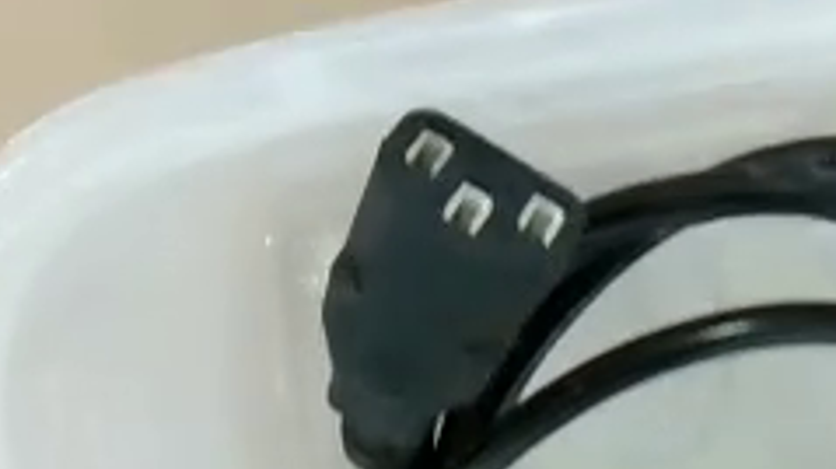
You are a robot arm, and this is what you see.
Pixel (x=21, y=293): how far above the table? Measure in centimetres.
Around 11.1 centimeters.
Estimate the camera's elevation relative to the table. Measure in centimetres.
Around 23.8 centimeters.
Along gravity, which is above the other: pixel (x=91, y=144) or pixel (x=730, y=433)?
Pixel (x=91, y=144).
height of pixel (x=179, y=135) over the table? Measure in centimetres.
Around 11.2 centimeters.
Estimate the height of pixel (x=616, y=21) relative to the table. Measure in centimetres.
Around 11.2 centimeters.
